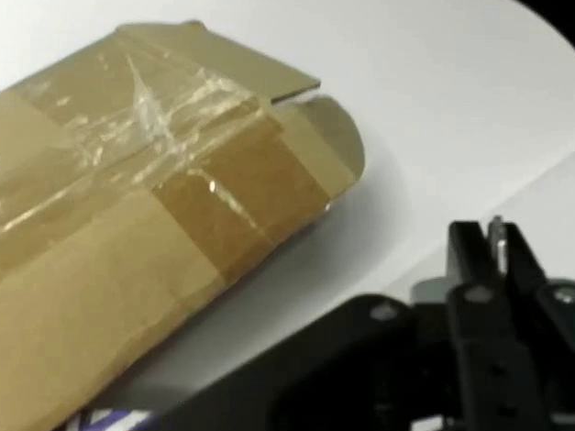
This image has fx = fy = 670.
[request] Depth of the thin metal utensil at <497, 241> from the viewer? (Unit: millimeters) Return JSON.
[reply] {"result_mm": 148}
[request] What depth would a depth sensor at the camera report for the spot at <188, 379>? (Unit: millimeters) Return JSON.
[reply] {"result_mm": 263}
[request] Which is closer to the camera if you compare the spot at <93, 123> and the spot at <358, 304>? Return JSON.
[reply] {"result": "spot at <358, 304>"}
[request] The spot at <53, 272> — depth? (Unit: millimeters) Return JSON.
[reply] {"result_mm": 211}
[request] distance from the thin metal utensil at <497, 241> to the spot at <170, 239>? (Unit: millimeters) Return JSON.
[reply] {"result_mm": 111}
[request] What is the direct line distance between the spot at <93, 123> and the spot at <53, 272>? (Unit: millimeters) Return JSON.
[reply] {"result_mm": 75}
[request] Give the depth of the spot at <170, 239> relative to the camera. (Unit: millimeters) Return JSON.
[reply] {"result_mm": 221}
